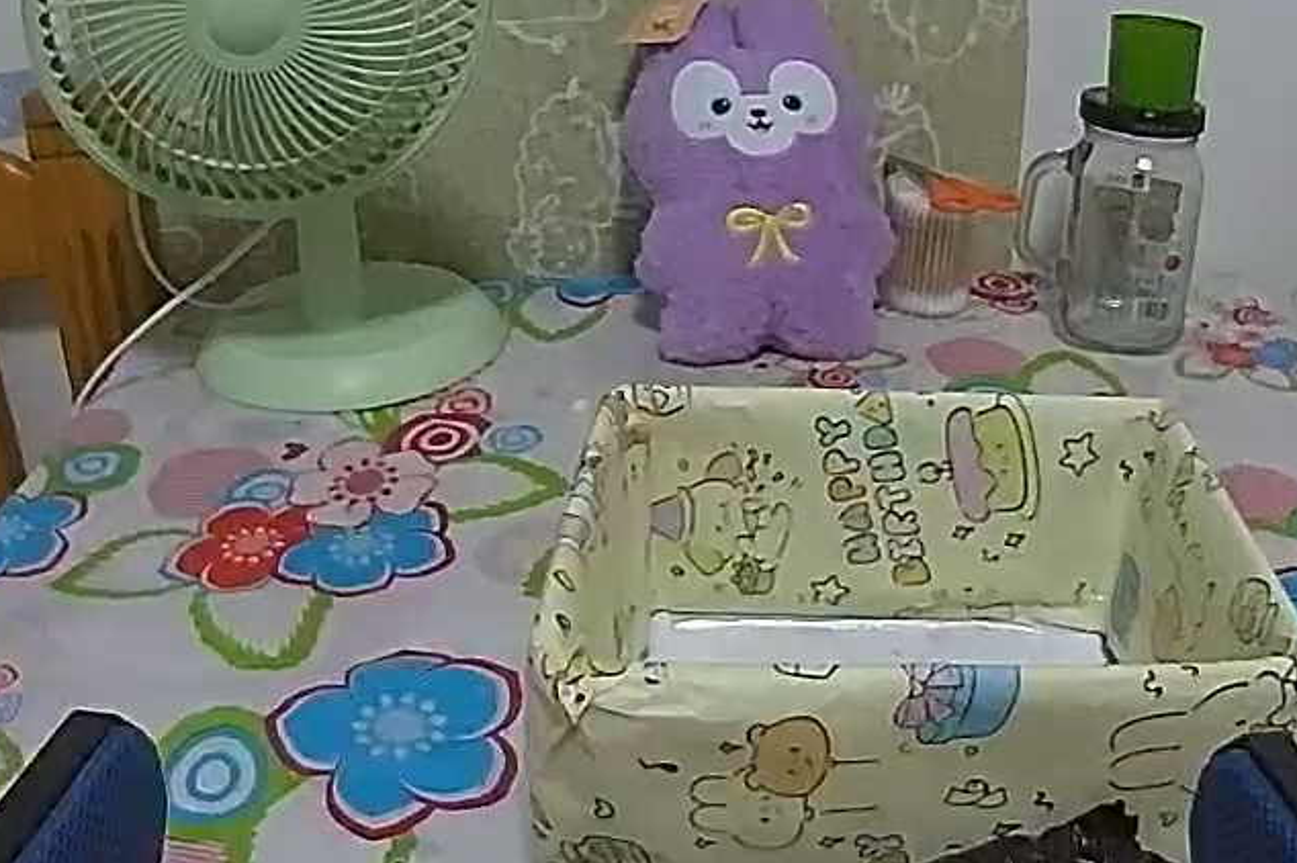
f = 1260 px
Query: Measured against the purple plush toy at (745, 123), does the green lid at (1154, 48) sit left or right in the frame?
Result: right
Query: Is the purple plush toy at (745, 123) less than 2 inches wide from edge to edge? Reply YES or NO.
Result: NO
